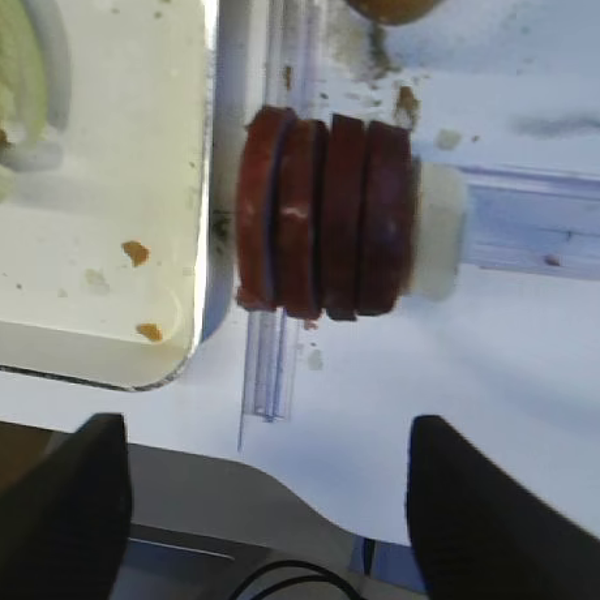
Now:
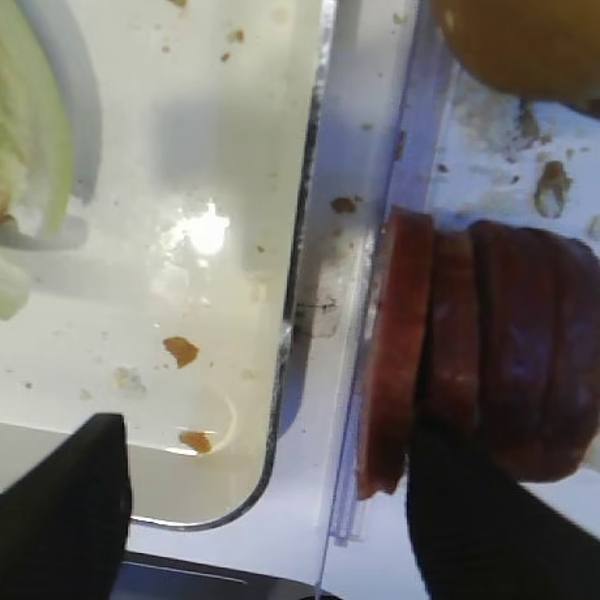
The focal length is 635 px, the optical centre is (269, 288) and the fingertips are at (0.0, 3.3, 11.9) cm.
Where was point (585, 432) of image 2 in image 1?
[398, 257]
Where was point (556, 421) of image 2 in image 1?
[371, 243]
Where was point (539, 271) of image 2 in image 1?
[358, 136]
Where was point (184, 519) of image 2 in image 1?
[134, 382]
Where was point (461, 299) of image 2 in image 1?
[298, 152]
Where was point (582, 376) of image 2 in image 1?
[390, 212]
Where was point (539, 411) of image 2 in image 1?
[356, 232]
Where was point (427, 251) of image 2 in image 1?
[278, 122]
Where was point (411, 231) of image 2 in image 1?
[269, 114]
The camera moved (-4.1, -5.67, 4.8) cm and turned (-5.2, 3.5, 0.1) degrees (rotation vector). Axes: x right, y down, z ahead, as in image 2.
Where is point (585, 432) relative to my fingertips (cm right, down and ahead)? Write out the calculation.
Match in image 1: (398, 257)
Lens distortion: small
With the camera's turn undone = (398, 257) rotated by (5.2, -3.5, -0.1) degrees = (359, 199)
Parallax in y = 199 - 432 = -233 px
Pixels from centre = 199 - 288 = -89 px
Depth = (focal length × move down - pixels from centre × move ahead) / parallax = (635 × (-5.67) - (-89) × 4.8) / (-233) = (-3600.45 - (-427.2)) / (-233) = -3173.25 / (-233) = 13.6 cm
Right of the camera = (x - centre x) × depth / focal length = (585 - 269) × 13.6 / 635 = 6.8 cm
Down from the camera = (y - centre y) × depth / focal length = (432 - 288) × 13.6 / 635 = 3.1 cm
From the fingertips = (right, down, depth) - fingertips = (6.8, 3.1, 13.6) - (0.0, 3.3, 11.9) = (6.8, -0.2, 1.7) cm
Between the fingers? no
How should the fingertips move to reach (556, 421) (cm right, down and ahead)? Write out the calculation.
Match in image 1: (371, 243)
Lens distortion: small
With the camera's turn undone = (371, 243) rotated by (5.2, -3.5, -0.1) degrees = (332, 185)
Parallax in y = 185 - 421 = -236 px
Pixels from centre = 185 - 288 = -103 px
Depth = (focal length × move down - pixels from centre × move ahead) / parallax = (635 × (-5.67) - (-103) × 4.8) / (-236) = (-3600.45 - (-494.4)) / (-236) = -3106.05 / (-236) = 13.2 cm
Right of the camera = (x - centre x) × depth / focal length = (556 - 269) × 13.2 / 635 = 6.0 cm
Down from the camera = (y - centre y) × depth / focal length = (421 - 288) × 13.2 / 635 = 2.8 cm
From the fingertips = (right, down, depth) - fingertips = (6.0, 2.8, 13.2) - (0.0, 3.3, 11.9) = (6.0, -0.5, 1.3) cm
Between the fingers? no
